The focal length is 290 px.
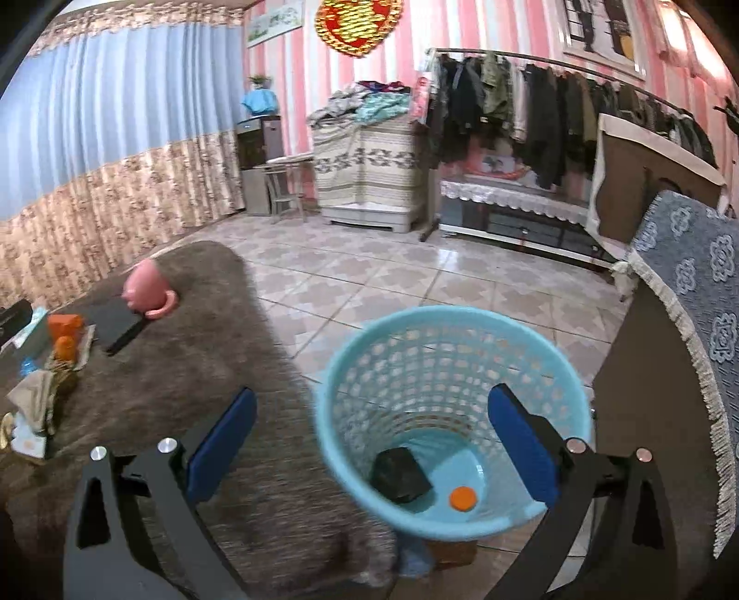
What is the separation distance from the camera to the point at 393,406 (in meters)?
0.371

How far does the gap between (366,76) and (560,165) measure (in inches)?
65.88

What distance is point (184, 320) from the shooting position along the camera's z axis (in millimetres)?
312

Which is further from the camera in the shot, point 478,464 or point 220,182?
point 220,182

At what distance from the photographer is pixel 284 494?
6.06 inches

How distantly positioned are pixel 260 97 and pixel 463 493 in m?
3.103

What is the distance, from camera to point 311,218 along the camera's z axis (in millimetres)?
2385

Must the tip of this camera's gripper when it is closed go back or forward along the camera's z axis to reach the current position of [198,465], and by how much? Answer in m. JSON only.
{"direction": "back", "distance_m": 0.072}

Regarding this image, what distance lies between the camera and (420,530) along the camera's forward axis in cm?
13.1

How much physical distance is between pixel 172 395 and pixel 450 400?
354mm

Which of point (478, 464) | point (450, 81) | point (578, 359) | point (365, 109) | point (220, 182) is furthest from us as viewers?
point (220, 182)

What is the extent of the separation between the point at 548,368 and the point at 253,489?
0.975 feet

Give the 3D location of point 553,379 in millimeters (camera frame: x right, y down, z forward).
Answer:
(193, 80, 249)

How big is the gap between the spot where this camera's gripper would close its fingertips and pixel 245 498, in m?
0.132

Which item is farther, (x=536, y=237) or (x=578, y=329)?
(x=536, y=237)

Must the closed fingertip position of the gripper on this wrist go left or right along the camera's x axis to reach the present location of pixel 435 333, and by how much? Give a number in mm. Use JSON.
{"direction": "right", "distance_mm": 77}

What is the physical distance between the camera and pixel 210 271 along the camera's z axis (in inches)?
16.78

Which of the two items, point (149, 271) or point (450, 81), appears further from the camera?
point (450, 81)

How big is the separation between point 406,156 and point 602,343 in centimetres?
156.2

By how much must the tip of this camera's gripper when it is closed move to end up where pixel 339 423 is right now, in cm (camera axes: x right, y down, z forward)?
(-2.7, 6.4, 9.3)

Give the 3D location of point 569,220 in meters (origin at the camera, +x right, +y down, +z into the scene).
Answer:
(1.252, -0.520, 1.420)

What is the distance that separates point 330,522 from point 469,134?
2.044 m

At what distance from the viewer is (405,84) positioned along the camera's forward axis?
173.4 cm

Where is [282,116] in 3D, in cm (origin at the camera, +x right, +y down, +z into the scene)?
(-87.9, -186.9, 230.4)

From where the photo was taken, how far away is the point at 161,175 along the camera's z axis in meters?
1.864

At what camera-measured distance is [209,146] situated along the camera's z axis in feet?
7.078

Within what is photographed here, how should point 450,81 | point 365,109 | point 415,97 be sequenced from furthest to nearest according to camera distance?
point 365,109
point 415,97
point 450,81
